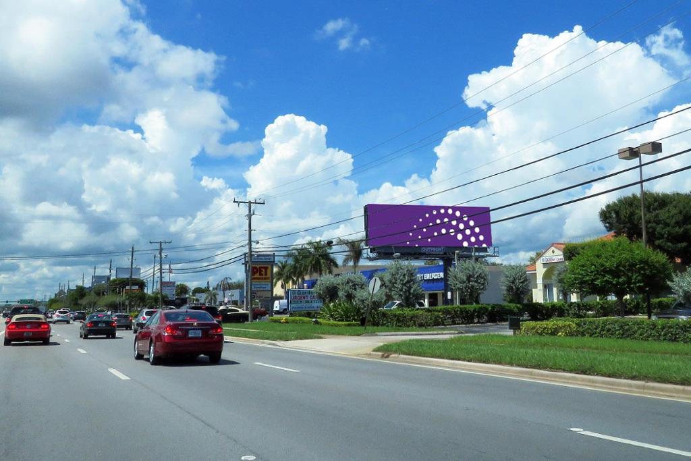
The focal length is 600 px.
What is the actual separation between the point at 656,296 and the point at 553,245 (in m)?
14.4

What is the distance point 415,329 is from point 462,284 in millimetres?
12687

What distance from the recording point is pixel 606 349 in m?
17.0

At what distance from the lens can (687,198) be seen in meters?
58.0

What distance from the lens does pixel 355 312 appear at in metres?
38.3

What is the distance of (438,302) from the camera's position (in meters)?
67.4

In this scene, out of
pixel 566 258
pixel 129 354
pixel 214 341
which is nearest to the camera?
pixel 214 341

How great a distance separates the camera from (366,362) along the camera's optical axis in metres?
17.7

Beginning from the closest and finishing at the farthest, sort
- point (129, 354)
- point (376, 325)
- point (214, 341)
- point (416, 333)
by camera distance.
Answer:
1. point (214, 341)
2. point (129, 354)
3. point (416, 333)
4. point (376, 325)

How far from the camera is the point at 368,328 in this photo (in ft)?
106

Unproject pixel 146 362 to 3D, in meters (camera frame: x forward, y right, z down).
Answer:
(17.56, -5.80, 3.86)

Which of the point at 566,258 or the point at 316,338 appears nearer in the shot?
the point at 316,338

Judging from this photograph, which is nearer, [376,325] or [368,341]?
[368,341]

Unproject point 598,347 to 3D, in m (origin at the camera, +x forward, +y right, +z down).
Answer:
(17.70, 7.45, 3.43)

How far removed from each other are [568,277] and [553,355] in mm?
16968

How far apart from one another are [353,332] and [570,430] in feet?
72.8

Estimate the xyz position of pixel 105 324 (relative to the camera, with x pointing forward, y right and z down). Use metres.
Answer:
(32.34, -12.89, 5.04)

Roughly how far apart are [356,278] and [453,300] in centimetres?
2319

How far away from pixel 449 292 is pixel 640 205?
69.5ft

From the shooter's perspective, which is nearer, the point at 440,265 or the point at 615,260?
the point at 615,260

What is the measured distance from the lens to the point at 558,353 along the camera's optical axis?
50.7 ft

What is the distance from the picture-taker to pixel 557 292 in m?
62.9

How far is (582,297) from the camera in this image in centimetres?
4016
